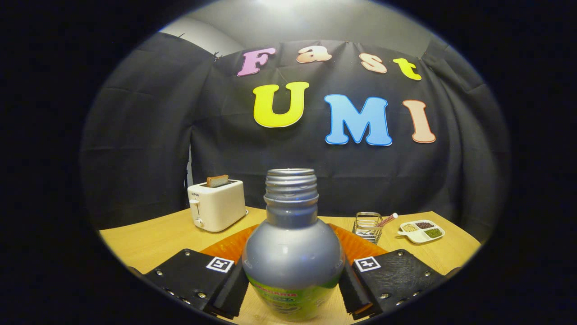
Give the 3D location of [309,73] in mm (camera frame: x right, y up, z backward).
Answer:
(94, 606, -662)

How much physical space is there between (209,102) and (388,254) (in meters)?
1.153

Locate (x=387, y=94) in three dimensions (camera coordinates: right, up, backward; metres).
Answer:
(0.509, 0.455, -0.569)

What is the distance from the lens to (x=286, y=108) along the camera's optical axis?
0.695 m

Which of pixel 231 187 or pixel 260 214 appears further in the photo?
pixel 260 214

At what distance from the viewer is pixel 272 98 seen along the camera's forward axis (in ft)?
2.324

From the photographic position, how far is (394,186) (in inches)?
22.98

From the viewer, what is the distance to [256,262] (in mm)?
68

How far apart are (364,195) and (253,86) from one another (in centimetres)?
91.8

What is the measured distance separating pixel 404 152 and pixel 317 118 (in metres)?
0.478

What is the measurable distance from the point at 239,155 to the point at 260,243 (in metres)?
0.746

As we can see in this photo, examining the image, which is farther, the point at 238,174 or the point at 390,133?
the point at 238,174

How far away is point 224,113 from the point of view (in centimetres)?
78.3

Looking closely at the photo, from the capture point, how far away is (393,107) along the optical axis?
0.568 meters

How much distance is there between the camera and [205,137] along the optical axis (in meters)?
0.824

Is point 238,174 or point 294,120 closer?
point 294,120

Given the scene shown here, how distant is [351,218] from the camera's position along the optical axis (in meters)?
0.479

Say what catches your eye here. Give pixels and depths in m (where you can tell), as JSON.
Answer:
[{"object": "toaster", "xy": [217, 204], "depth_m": 0.409}, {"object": "bottle", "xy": [292, 253], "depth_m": 0.069}, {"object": "worktop", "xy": [153, 239]}]
